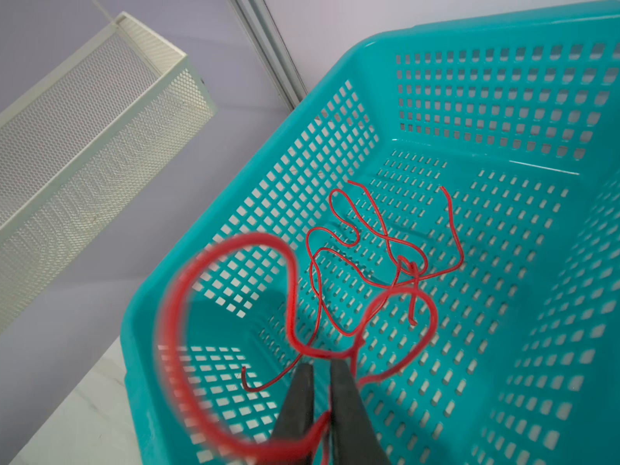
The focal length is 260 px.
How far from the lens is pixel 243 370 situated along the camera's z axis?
0.744 feet

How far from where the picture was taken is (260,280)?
0.274m

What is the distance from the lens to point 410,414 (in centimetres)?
18.2

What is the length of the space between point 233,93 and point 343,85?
0.220m

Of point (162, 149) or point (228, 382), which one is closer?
point (228, 382)

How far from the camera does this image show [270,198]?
0.839 ft

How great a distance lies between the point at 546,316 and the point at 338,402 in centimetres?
16.0

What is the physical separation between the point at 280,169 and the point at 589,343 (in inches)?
9.98

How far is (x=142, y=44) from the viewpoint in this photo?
0.269 metres

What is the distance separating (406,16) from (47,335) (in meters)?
0.574

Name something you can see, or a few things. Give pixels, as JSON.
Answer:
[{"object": "red cable", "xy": [374, 241]}]

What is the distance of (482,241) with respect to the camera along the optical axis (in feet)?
0.697

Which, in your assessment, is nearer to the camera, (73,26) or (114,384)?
(73,26)

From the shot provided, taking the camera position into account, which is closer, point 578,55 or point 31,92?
point 578,55

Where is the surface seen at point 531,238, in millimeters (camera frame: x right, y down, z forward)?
(173, 4, 197)

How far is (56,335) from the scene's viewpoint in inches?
14.77

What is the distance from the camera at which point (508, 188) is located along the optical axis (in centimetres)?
22.5

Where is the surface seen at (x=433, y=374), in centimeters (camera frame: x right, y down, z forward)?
(8.9, 9.5, 18.7)
